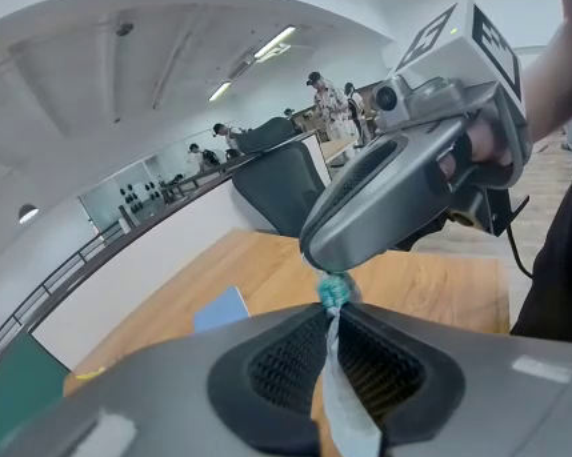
Q1. Can you estimate how far the spot at pixel (x=192, y=73) is from the spot at pixel (x=243, y=55) (m)? A rough figure will do.
A1. 1.3 meters

Q2. What's the depth to the teal zipper knot (m)? A rough figure will do.
A2. 0.1 meters

